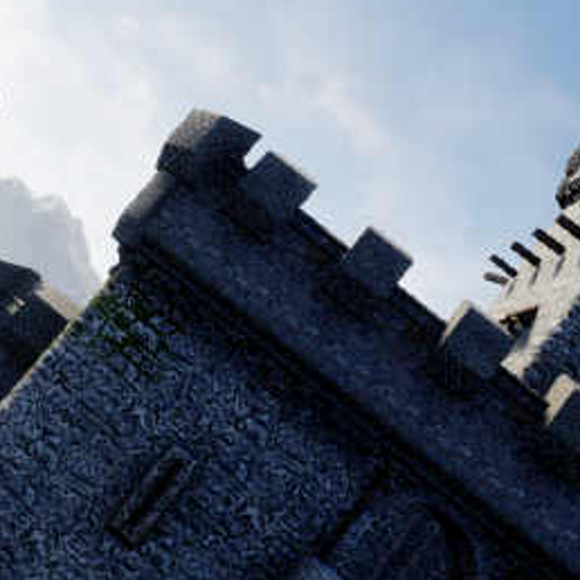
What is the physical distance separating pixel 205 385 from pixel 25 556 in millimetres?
5594

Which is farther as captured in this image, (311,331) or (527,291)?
(527,291)

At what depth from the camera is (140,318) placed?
1716 cm

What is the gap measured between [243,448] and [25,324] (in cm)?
769

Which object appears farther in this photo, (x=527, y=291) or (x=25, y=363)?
(x=527, y=291)

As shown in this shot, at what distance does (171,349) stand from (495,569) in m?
9.16

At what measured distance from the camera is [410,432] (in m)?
16.9

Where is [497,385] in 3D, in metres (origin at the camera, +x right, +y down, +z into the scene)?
(4.84, 2.27, 17.21)

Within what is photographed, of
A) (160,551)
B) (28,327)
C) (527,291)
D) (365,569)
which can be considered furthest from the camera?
(365,569)

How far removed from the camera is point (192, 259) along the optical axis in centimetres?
1707

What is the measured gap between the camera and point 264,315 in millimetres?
17001

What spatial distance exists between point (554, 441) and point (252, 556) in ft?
24.1

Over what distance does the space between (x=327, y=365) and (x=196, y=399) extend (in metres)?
3.19

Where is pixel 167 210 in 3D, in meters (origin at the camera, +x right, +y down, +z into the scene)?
(-2.99, -1.90, 17.22)

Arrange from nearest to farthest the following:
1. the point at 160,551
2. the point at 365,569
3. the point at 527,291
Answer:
the point at 160,551, the point at 527,291, the point at 365,569

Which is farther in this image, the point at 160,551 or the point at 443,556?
the point at 443,556

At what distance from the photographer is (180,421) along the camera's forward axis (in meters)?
16.8

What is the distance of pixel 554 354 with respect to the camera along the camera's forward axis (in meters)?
22.9

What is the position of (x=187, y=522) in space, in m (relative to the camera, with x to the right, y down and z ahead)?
(-2.39, 5.40, 16.44)

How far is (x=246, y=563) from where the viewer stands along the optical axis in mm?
16413

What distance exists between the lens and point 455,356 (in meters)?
16.8

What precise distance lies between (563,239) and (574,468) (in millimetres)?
15228

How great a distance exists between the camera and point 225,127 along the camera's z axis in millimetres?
17366
